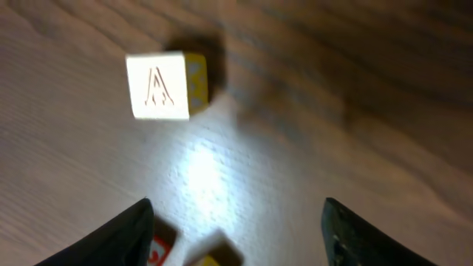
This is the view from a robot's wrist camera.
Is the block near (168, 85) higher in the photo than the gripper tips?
yes
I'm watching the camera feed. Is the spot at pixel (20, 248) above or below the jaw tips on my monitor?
below
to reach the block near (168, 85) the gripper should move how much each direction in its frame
0.031 meters to the left; 0.045 meters up; 0.038 meters forward
